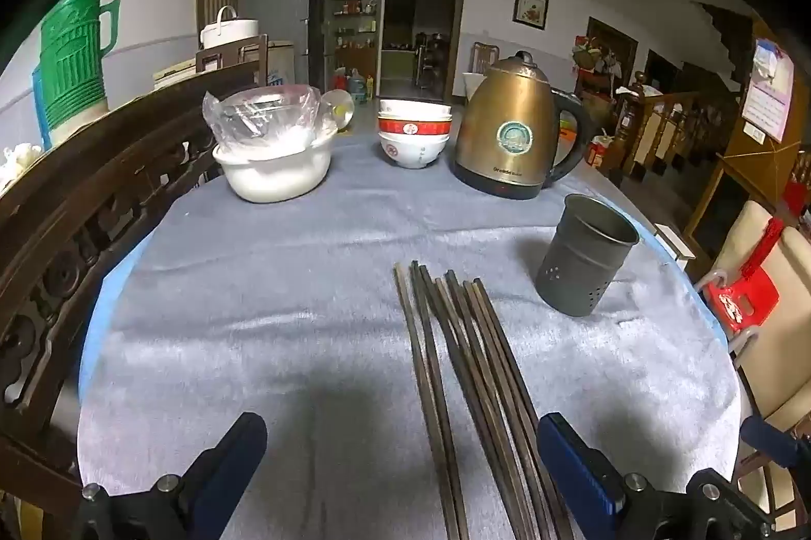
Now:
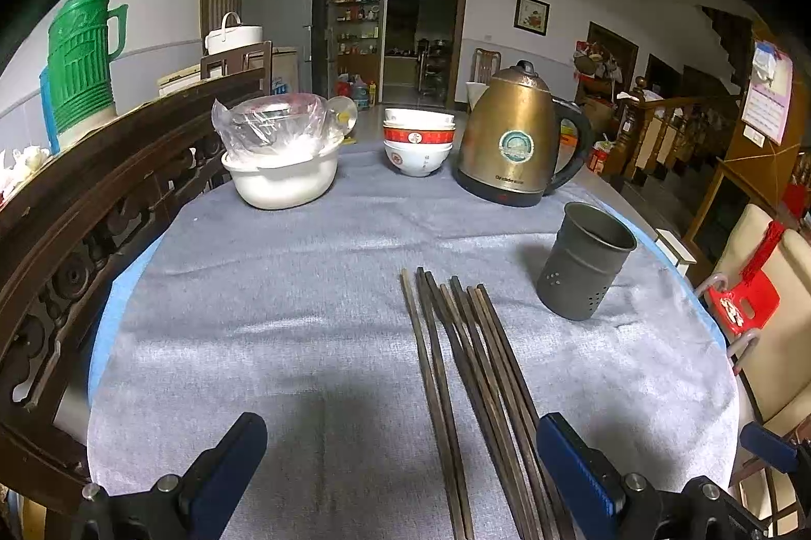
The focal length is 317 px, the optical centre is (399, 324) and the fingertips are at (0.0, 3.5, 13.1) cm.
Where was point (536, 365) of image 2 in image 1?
[535, 363]
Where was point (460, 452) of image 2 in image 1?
[455, 455]
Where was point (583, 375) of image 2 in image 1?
[583, 373]
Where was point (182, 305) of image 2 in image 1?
[171, 302]
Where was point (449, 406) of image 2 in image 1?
[444, 406]
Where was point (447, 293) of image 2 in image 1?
[442, 288]
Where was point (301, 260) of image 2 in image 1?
[292, 255]
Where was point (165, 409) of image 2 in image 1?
[154, 409]
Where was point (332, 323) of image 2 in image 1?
[323, 319]
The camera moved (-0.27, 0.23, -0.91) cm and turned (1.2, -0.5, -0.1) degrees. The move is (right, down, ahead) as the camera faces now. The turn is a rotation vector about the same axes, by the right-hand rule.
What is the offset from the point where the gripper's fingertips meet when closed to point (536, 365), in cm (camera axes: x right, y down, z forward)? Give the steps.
Match in image 1: (535, 363)
Lens distortion: small
With the camera's turn undone = (535, 363) rotated by (-1.2, 0.5, 0.1) degrees = (539, 370)
Parallax in y = 370 - 365 = 5 px, too small to triangulate
Estimated depth ≈ 22.0 cm
Right of the camera ≈ 10.2 cm
Down from the camera ≈ 3.1 cm
Offset = (right, down, depth) - fingertips = (10.2, 3.1, 22.0) - (0.0, 3.5, 13.1) = (10.2, -0.4, 8.9) cm
Would the fingertips close on that exact spot? no
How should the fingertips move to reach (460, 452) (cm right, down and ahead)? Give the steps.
Match in image 1: (455, 455)
Lens distortion: small
With the camera's turn undone = (455, 455) rotated by (-1.2, 0.5, 0.1) degrees = (458, 463)
Parallax in y = 463 - 452 = 11 px
Pixels from centre = 463 - 324 = 139 px
Depth = (focal length * move down - pixels from centre * move ahead) / parallax = (317 * 0.23 - 139 * (-0.91)) / 11 = (72.91 - (-126.49)) / 11 = 199.4 / 11 = 18.1 cm
Right of the camera ≈ 3.7 cm
Down from the camera ≈ 7.9 cm
Offset = (right, down, depth) - fingertips = (3.7, 7.9, 18.1) - (0.0, 3.5, 13.1) = (3.7, 4.4, 5.0) cm
Would the fingertips close on that exact spot? no
